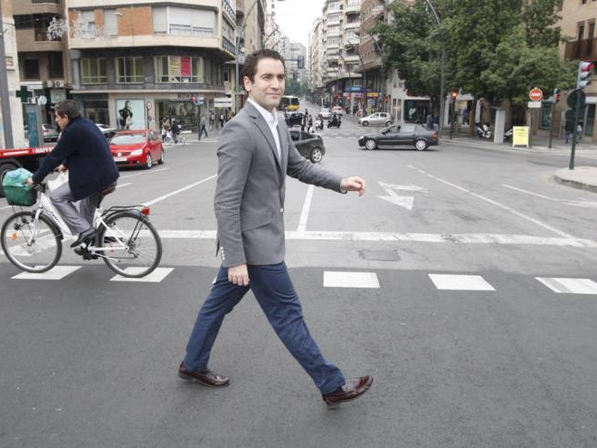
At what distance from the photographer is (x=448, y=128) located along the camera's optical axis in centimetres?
5584

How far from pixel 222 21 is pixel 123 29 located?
8224mm

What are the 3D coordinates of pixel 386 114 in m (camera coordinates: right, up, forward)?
(9.01, 11.23, 60.35)

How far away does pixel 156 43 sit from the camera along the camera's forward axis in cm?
4381

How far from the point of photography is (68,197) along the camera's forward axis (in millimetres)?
5950

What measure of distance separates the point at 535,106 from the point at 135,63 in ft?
98.6

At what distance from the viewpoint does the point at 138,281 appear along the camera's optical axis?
5.97 meters

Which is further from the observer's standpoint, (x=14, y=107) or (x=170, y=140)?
(x=170, y=140)

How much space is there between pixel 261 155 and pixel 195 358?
1.38 m

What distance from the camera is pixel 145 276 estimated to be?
6.09 metres

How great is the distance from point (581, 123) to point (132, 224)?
37121mm

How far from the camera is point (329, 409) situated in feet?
11.2

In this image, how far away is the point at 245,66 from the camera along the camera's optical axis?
3218mm

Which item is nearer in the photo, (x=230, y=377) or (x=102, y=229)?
(x=230, y=377)

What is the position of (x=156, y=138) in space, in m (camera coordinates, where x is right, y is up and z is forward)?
(-5.45, 3.27, 22.21)

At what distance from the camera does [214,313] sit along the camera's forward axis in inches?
139

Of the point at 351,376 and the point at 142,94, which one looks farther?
the point at 142,94

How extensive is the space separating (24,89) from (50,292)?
14.9m

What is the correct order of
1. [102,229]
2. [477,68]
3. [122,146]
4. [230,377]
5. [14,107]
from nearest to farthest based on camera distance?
1. [230,377]
2. [102,229]
3. [122,146]
4. [14,107]
5. [477,68]

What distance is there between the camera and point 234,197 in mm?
3052

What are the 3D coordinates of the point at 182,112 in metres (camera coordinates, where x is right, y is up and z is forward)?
(-9.60, 9.17, 47.69)

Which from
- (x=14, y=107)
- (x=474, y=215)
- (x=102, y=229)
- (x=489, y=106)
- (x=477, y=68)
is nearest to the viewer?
(x=102, y=229)

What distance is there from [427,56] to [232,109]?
24.3 m
